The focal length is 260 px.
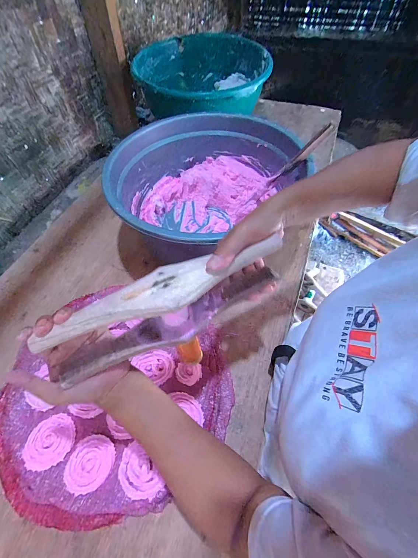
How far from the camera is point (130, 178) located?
1.999 ft

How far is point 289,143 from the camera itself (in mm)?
589

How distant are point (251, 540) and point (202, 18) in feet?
6.353

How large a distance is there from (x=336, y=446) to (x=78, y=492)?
36.1cm

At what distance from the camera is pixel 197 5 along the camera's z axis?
128.5 centimetres

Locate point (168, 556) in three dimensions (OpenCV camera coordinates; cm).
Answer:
(-5.2, 35.5, 33.8)

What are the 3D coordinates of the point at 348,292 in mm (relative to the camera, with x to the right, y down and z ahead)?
(167, 17, 316)

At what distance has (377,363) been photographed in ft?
0.794

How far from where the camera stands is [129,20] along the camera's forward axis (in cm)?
91.1

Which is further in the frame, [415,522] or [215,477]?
[215,477]

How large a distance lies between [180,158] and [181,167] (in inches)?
0.87

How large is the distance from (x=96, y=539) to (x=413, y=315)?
1.549 feet

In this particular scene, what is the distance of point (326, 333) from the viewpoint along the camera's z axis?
30.5cm

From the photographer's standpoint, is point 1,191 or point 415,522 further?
point 1,191

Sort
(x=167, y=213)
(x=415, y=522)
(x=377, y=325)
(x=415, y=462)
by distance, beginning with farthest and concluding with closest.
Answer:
(x=167, y=213) → (x=377, y=325) → (x=415, y=462) → (x=415, y=522)

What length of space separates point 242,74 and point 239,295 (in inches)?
36.77

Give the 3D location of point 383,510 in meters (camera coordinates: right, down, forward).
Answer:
(0.109, 0.145, 0.165)

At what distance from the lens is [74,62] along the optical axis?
2.620 ft

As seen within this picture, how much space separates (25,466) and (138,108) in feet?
3.857

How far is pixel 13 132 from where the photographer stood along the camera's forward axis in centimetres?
71.2

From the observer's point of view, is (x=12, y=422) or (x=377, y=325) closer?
(x=377, y=325)

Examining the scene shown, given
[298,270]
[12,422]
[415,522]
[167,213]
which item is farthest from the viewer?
[167,213]

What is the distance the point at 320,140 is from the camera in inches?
19.09
